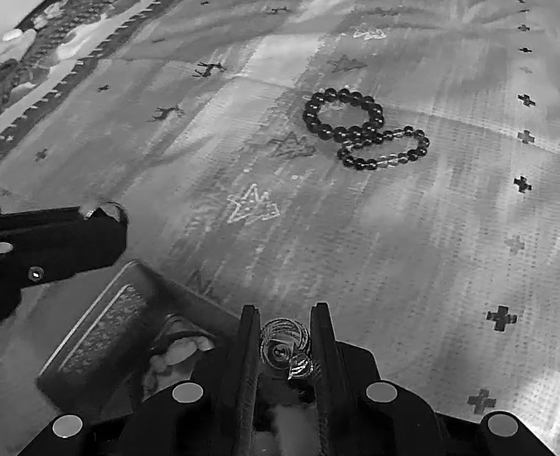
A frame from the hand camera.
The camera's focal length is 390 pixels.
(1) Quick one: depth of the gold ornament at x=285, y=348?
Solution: ~4.8 inches
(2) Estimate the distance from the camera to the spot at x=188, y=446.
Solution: ~2.7 inches
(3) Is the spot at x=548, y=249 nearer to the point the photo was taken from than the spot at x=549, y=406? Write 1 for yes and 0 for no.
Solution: 0
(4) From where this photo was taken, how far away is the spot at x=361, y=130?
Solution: ~12.8 inches
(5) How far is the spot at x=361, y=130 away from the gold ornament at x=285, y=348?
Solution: ~9.7 inches
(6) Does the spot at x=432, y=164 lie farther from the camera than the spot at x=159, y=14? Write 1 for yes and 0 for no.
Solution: 0
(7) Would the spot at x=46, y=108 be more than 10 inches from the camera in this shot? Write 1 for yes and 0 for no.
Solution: 1
